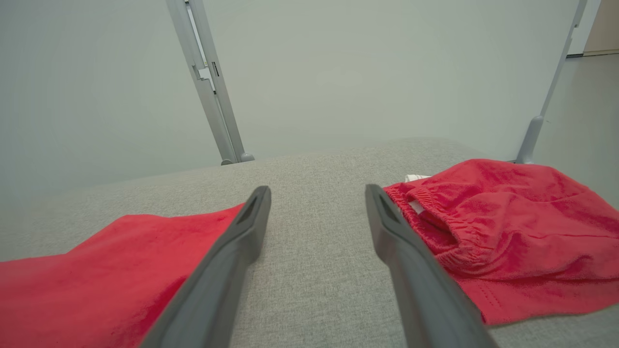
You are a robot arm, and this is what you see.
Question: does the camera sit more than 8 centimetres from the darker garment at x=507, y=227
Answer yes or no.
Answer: yes

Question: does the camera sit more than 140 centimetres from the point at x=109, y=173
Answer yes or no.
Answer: no

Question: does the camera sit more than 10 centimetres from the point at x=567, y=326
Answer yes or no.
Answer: yes

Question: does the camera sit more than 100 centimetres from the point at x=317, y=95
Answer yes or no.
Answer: no

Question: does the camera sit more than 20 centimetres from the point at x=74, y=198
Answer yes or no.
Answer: yes

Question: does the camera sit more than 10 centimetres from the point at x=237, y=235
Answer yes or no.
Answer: no

